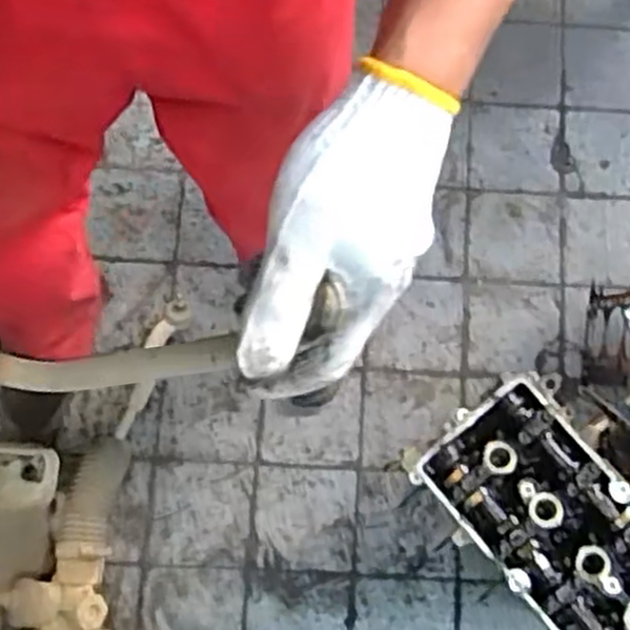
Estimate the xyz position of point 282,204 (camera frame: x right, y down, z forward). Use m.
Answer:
(-0.013, -0.048, 0.373)

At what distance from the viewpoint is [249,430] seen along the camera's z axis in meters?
1.286

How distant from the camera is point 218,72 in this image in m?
0.615

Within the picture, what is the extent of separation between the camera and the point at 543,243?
53.62 inches

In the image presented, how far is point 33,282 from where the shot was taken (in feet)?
3.482

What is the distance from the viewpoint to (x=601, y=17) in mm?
1486

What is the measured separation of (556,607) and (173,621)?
0.594m

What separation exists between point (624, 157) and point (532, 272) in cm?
27.0

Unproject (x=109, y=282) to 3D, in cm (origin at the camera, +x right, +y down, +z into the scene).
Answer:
(-32.3, -4.9, 137.2)

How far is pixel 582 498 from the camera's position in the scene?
904mm

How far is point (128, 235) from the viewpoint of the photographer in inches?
54.78

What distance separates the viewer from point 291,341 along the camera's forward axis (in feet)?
1.240

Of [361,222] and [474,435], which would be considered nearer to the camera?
[361,222]

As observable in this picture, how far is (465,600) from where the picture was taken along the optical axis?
47.49 inches

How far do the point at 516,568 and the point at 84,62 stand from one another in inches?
25.84

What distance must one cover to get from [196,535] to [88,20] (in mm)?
835

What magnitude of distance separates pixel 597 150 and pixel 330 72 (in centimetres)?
89.5

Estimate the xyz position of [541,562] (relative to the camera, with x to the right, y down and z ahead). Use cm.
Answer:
(24.7, 27.0, 88.7)

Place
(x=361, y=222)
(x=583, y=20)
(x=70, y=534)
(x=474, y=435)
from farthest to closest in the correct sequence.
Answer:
(x=583, y=20) → (x=70, y=534) → (x=474, y=435) → (x=361, y=222)

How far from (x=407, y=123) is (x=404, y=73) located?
0.022 meters

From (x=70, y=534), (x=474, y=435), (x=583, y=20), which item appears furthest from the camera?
(x=583, y=20)
